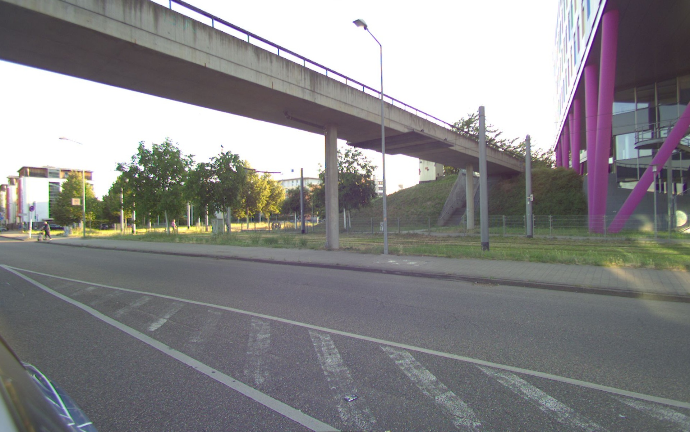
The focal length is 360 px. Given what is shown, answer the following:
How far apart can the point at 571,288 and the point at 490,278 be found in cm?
172

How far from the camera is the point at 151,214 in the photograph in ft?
95.6

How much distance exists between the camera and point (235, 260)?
47.5 ft

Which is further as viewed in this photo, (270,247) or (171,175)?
(171,175)

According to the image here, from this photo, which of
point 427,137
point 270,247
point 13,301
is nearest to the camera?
point 13,301

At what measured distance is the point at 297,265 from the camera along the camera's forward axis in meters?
12.6

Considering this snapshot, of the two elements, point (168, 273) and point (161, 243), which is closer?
point (168, 273)

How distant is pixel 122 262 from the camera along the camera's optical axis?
540 inches

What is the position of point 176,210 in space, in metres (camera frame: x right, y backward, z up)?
(-12.56, -27.70, 0.34)

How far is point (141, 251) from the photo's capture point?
18.6 metres

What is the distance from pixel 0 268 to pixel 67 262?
2024 millimetres

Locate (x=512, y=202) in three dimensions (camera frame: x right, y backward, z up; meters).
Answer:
(16.70, -34.67, 1.19)

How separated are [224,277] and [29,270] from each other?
659 cm

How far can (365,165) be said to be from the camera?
34010mm

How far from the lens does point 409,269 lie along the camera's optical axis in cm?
1058

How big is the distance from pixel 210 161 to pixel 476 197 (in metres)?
27.5

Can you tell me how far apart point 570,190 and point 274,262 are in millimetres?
30769

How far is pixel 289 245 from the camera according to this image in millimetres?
20917

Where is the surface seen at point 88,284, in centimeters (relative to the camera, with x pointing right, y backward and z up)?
(-611, -873, -164)

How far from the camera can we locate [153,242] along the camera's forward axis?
24.3m

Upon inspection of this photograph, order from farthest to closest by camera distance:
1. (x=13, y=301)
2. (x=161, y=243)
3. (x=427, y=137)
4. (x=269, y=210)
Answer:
(x=269, y=210) → (x=161, y=243) → (x=427, y=137) → (x=13, y=301)

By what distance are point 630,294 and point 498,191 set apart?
104ft

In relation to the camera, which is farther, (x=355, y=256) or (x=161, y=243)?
(x=161, y=243)
